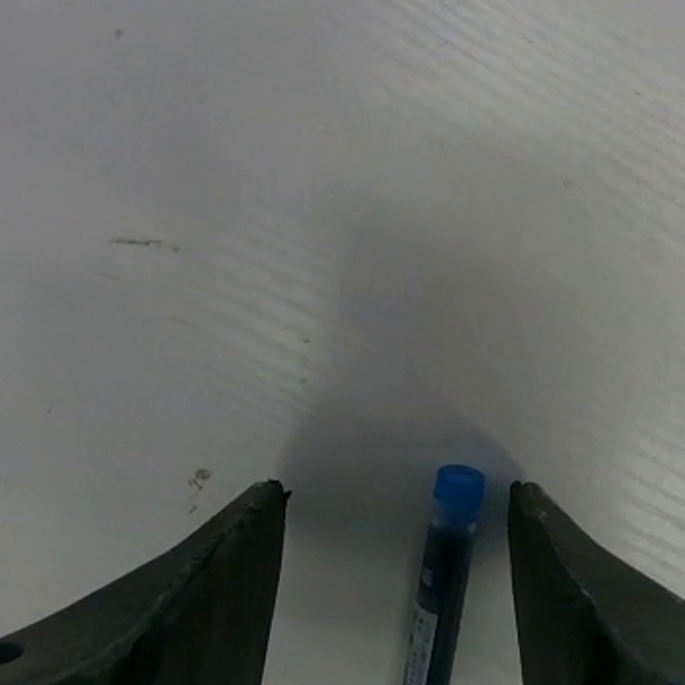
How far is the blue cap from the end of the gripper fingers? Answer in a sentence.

Right now, the blue cap is 1.2 centimetres from the gripper tips.

